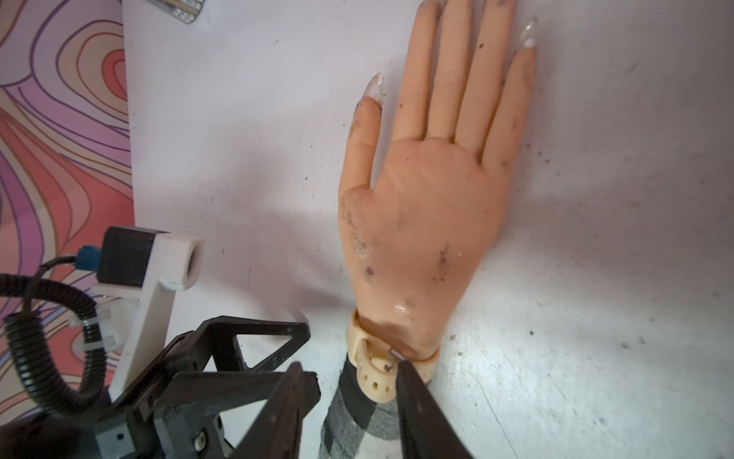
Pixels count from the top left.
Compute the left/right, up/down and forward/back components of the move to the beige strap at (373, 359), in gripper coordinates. 0.3 inches to the right / 1.3 inches down / 1.3 inches forward
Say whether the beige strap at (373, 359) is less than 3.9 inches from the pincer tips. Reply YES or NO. YES
